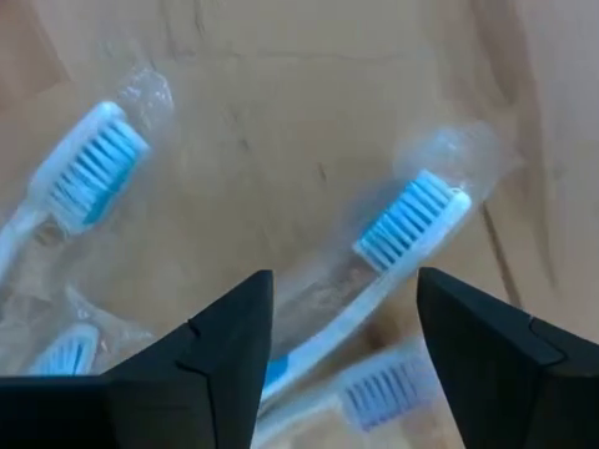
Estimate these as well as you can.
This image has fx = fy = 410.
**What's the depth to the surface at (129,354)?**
11.6 centimeters

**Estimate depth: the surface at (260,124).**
10.2 centimeters

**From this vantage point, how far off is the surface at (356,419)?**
11.6 centimeters

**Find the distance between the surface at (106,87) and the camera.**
10.0 centimeters

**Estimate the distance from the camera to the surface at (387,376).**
11.3 centimeters

